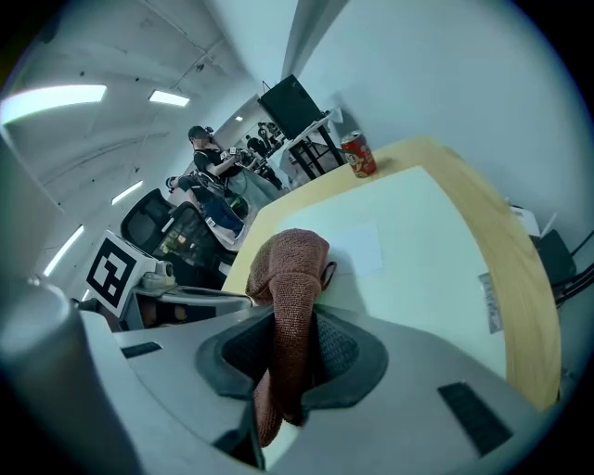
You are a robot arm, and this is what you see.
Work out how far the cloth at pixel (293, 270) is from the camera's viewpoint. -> about 100mm
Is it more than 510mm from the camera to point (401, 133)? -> yes
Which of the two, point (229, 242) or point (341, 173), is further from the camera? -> point (229, 242)
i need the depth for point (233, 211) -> about 1686mm
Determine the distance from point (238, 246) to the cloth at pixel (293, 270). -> about 2638mm
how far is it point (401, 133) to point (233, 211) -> about 1859mm
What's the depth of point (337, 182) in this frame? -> about 334mm
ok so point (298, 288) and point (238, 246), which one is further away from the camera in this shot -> point (238, 246)
